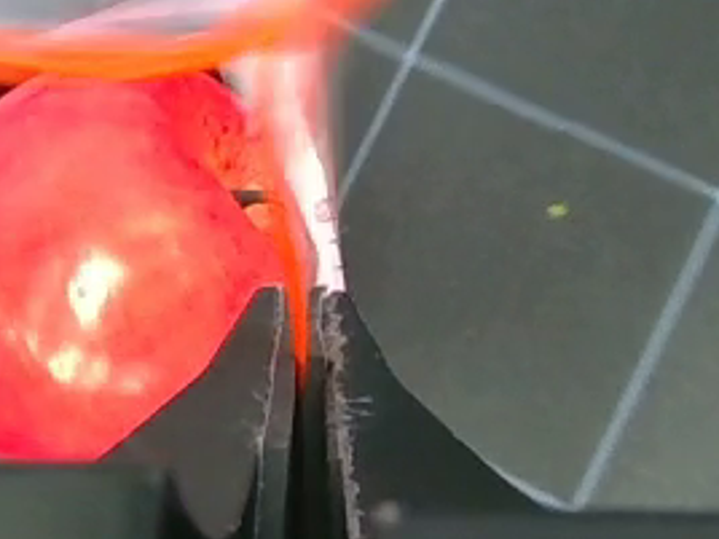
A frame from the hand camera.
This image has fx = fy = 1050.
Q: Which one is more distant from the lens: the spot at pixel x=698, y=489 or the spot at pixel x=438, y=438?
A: The spot at pixel x=698, y=489.
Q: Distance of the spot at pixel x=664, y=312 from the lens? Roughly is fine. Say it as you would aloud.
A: Thirty-three centimetres.
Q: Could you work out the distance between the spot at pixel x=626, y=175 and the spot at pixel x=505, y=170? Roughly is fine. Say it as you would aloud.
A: Four centimetres.
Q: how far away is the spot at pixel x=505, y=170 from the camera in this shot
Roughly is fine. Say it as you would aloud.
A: Thirty-four centimetres.
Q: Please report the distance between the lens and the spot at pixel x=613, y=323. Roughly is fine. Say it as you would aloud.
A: Thirty-three centimetres.
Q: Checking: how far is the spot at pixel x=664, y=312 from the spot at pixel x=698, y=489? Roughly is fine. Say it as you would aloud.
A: Five centimetres.
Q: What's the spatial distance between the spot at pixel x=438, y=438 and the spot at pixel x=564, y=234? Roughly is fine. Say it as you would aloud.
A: Twenty-five centimetres.
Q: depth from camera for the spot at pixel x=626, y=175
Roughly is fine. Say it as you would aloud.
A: Thirty-three centimetres.
